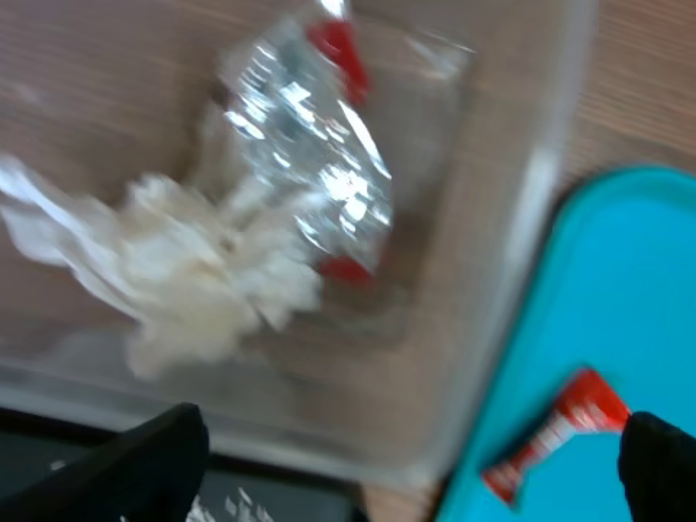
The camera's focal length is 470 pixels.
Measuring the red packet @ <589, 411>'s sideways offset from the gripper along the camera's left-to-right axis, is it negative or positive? positive
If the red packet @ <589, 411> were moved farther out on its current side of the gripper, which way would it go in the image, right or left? right
